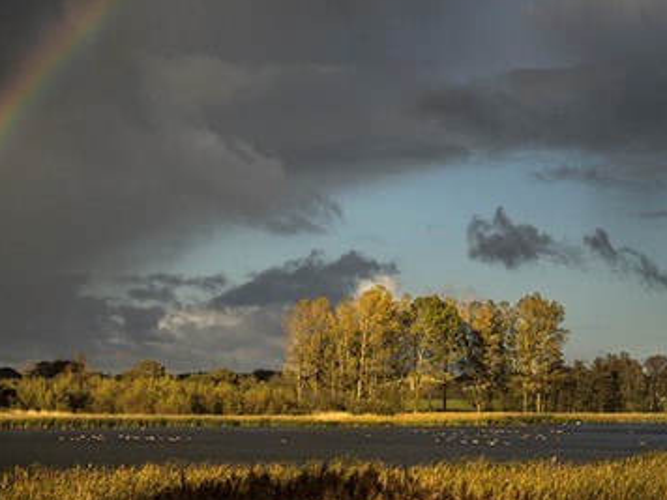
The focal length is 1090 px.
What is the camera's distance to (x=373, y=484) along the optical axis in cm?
1540

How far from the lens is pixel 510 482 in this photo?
24.5 metres

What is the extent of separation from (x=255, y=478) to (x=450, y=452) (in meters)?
54.5

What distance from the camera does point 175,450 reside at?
65.5m

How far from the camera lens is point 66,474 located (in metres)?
26.0

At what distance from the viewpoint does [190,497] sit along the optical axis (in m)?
14.9

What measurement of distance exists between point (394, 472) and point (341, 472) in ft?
6.21

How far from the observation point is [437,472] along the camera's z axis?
25.7 metres

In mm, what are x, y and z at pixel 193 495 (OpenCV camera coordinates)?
(-1942, 3415, 15066)

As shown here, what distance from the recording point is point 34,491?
919 inches

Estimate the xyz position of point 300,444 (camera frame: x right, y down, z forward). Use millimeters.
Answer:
(-2281, 13478, 75161)

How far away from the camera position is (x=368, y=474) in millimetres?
16027

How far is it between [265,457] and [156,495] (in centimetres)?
4142

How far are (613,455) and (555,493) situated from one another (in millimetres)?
48106

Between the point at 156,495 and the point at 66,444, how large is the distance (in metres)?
58.4

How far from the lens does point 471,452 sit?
71497mm

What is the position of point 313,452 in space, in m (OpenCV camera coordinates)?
(-1.20, 12.22, 65.69)

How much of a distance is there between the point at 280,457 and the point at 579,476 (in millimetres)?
31092
